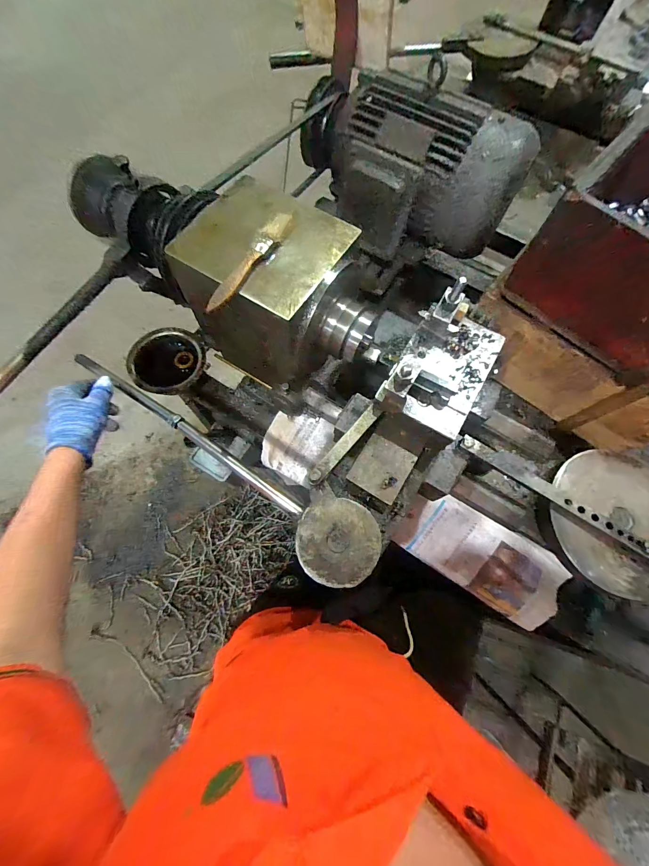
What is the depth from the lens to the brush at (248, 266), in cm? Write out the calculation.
Opposite edges: (291, 214), (205, 312)
Actual size parallel to the image plane ≈ 14.1 cm
Size in pixels = √((291 - 205)² + (312 - 214)²) = 130 px
Focal length ≈ 330 px
Distance = focal length · actual size / size in pixels = 330 · 14.1 / 130 = 35.8 cm
